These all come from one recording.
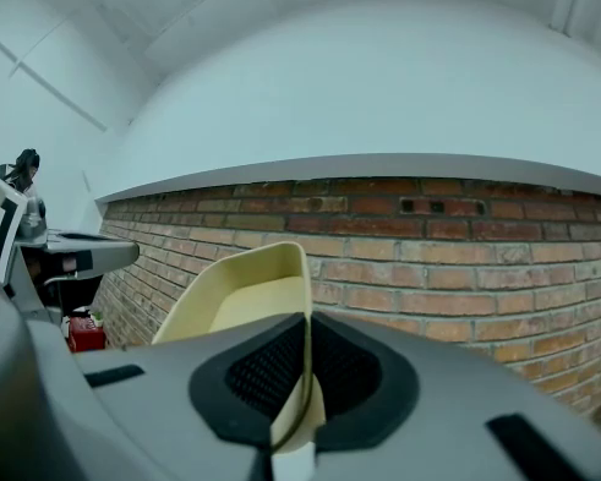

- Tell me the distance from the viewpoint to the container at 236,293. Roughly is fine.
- 19 cm
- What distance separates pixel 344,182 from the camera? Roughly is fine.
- 48 cm
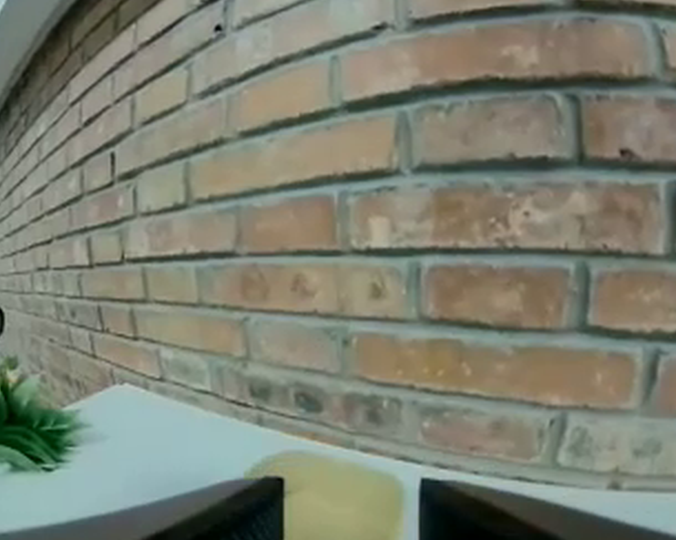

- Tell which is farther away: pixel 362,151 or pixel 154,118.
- pixel 154,118
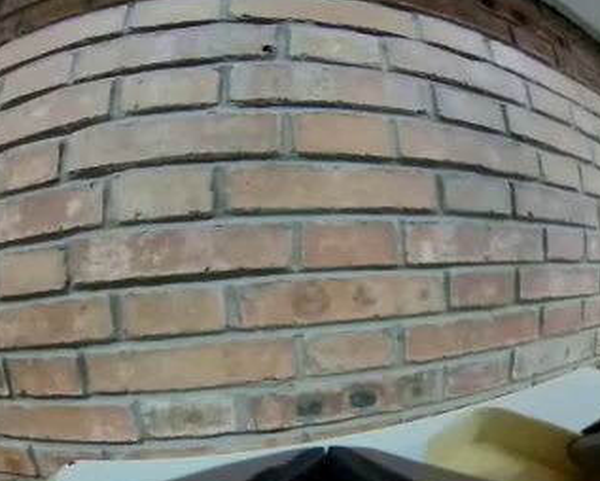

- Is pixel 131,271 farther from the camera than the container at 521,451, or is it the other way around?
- pixel 131,271
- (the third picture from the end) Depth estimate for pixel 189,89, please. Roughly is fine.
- 85 cm
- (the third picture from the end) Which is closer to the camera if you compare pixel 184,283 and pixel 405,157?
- pixel 405,157
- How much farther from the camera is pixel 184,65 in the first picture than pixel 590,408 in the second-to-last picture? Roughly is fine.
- 113 cm
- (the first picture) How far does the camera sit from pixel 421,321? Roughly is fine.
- 34 cm
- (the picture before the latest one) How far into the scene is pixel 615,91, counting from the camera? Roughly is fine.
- 17 cm
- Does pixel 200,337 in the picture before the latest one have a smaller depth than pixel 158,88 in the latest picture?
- no
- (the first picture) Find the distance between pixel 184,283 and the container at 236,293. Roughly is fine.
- 55 cm
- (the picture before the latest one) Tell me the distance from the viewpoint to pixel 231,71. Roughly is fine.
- 31 cm
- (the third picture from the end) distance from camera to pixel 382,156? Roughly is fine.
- 33 cm
